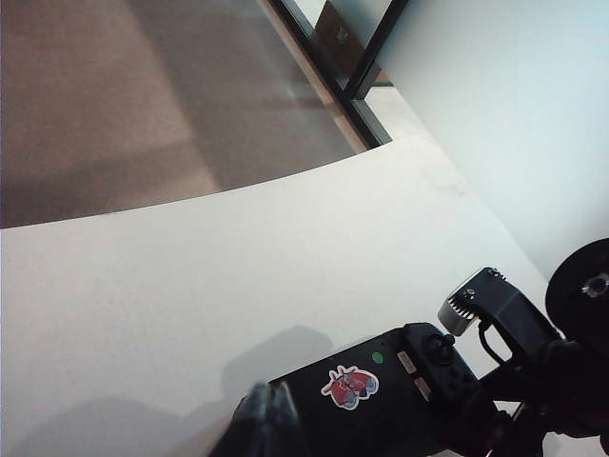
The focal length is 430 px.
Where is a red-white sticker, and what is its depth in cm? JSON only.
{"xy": [352, 385], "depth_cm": 34.7}
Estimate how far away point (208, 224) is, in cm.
42.1
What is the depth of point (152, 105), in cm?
145.3
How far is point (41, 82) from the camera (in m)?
1.33
